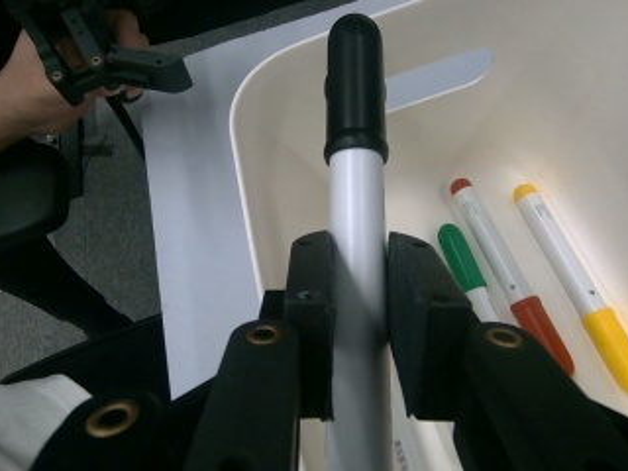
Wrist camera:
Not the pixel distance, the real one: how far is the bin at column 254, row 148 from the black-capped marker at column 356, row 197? about 0.09 m
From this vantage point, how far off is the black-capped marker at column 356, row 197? about 0.11 m
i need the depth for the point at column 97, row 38 about 0.25 m
